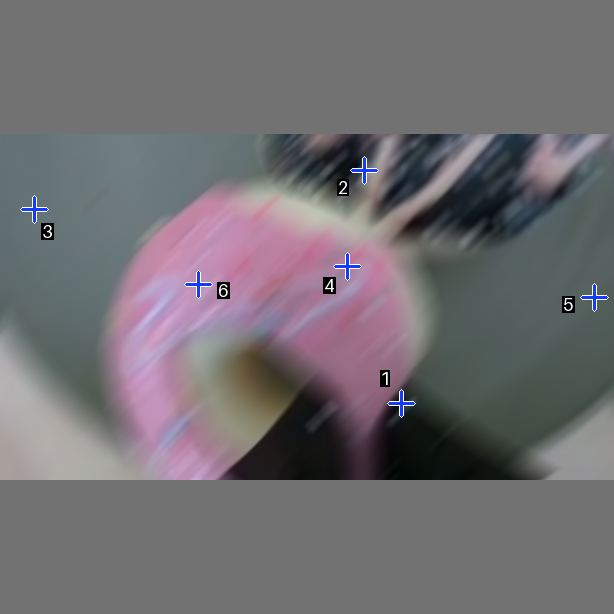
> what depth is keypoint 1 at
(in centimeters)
8.6 centimetres
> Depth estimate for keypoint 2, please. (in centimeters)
10.4 centimetres
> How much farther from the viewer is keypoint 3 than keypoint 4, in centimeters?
4.9 centimetres
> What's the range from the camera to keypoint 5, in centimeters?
11.5 centimetres
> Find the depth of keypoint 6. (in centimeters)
9.8 centimetres
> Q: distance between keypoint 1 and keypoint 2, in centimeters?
5.2 centimetres
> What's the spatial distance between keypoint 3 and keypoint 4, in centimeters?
10.6 centimetres
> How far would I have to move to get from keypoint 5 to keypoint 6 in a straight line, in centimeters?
9.7 centimetres
